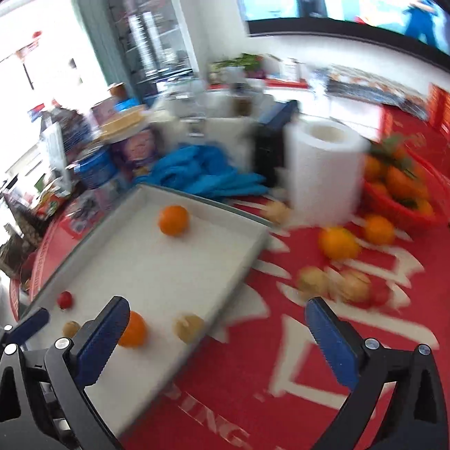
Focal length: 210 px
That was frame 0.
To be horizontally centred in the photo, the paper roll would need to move left.
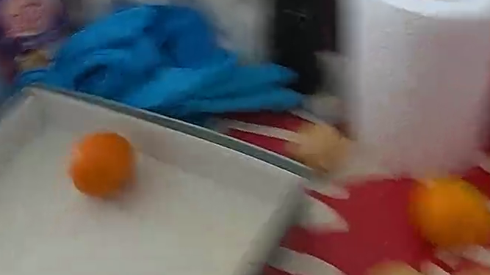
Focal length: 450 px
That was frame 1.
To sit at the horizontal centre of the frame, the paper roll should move left.
